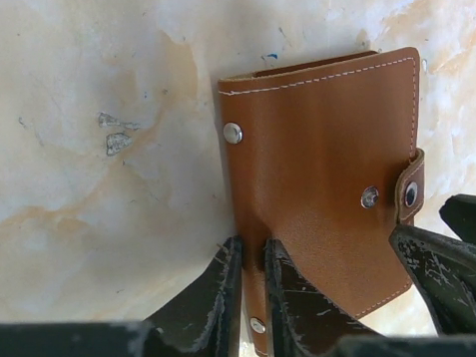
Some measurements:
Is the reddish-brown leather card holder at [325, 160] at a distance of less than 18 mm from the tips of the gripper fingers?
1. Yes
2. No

2

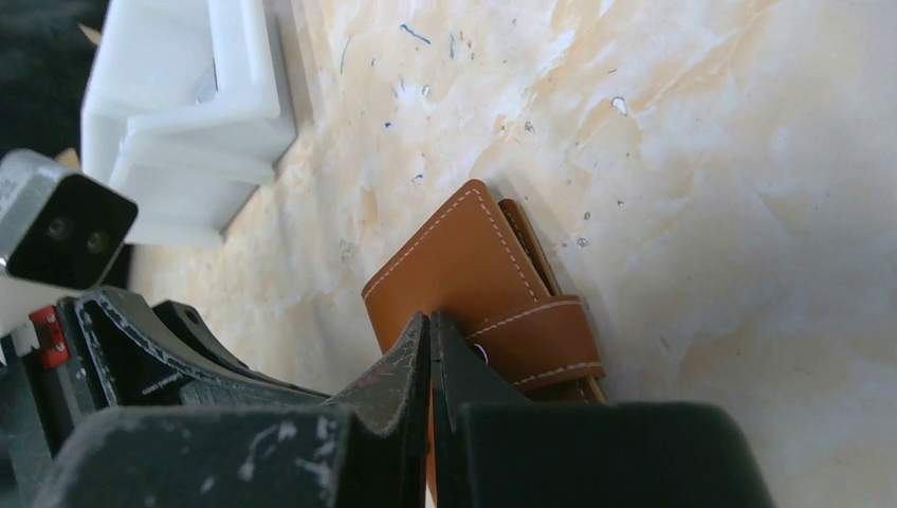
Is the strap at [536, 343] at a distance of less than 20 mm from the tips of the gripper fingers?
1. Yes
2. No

2

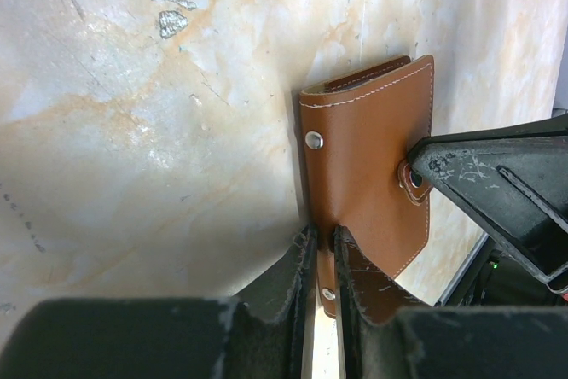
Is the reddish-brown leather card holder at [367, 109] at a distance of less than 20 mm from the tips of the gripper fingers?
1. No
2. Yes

1

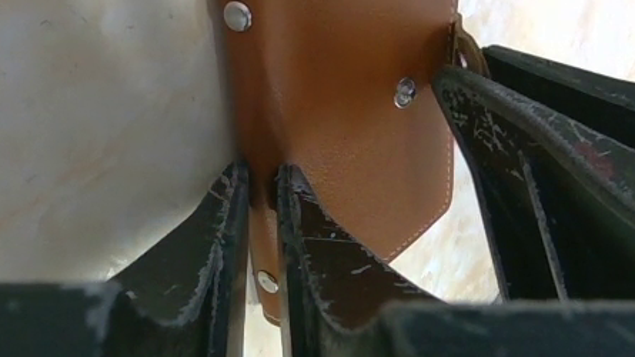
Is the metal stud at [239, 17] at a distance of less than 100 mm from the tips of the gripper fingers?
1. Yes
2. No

1

